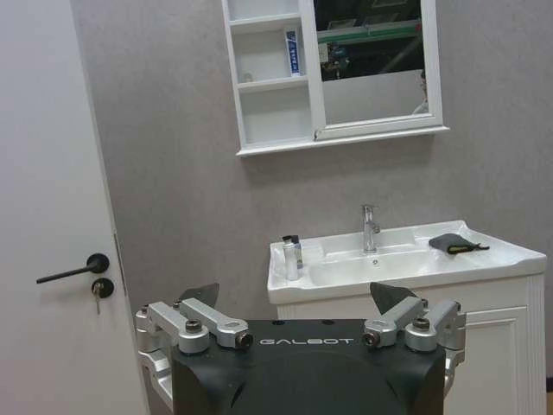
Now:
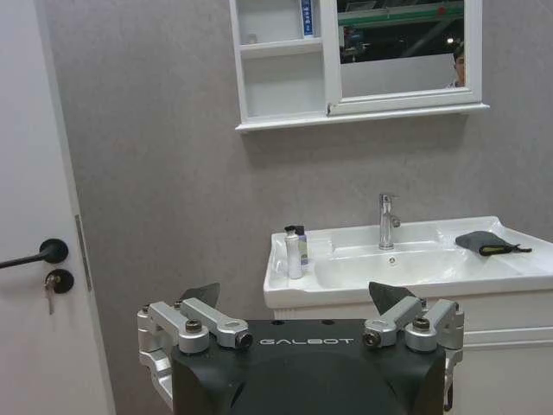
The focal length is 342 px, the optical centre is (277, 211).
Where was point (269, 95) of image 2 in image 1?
[263, 124]
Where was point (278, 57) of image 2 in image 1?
[270, 91]
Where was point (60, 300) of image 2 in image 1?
[104, 304]
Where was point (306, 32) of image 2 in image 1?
[293, 70]
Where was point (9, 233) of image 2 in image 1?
[63, 251]
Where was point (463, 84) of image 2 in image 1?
[427, 110]
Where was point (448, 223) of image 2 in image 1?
[422, 228]
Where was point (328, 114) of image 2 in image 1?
[315, 139]
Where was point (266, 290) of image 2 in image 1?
[269, 289]
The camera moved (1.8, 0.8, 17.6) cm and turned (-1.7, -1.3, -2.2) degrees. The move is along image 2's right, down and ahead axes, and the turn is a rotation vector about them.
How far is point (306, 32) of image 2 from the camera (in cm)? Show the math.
Match in image 1: (293, 70)
Lens distortion: small
Without the rotation = (293, 70) rotated by (1.7, 1.3, 2.2) degrees = (307, 59)
Disparity in y = 59 - 32 = 27 px
Pixels from centre = 59 - 211 = -152 px
Depth = (focal length * move down - pixels from centre * move ahead) / disparity = (342 * 0.8 - (-152) * 17.6) / 27 = (273.6 - (-2675.2)) / 27 = 2948.8 / 27 = 109.2 cm
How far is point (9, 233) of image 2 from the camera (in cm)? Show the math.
Match in image 1: (63, 251)
Lens distortion: small
Without the rotation = (63, 251) rotated by (1.7, 1.3, 2.2) degrees = (73, 232)
Disparity in x = 73 - 9 = 64 px
Pixels from centre = 73 - 277 = -204 px
Depth = (focal length * move right - pixels from centre * move ahead) / disparity = (342 * 1.8 - (-204) * 17.6) / 64 = (615.6 - (-3590.4)) / 64 = 4206 / 64 = 65.7 cm
